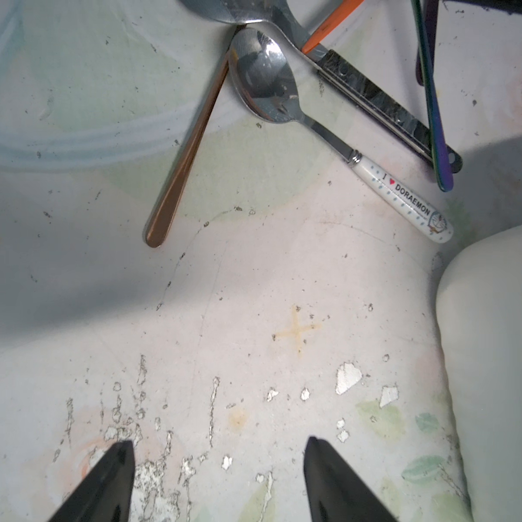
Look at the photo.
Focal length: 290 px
**Question:** How far is the white-handled Doraemon spoon at pixel (262, 76) from me, looking through this camera?
**Answer:** 6.5 inches

**Question:** What is the separation between the fingertips and the storage box at pixel (479, 343)?
**Answer:** 6.6 inches

**Question:** sideways offset the white-handled Doraemon spoon at pixel (262, 76) vs gripper
**Answer:** right: 0.9 inches

**Question:** Vertical misalignment, gripper frame, to the white-handled Doraemon spoon at pixel (262, 76): how much and which way?
**Answer:** up: 4.2 inches

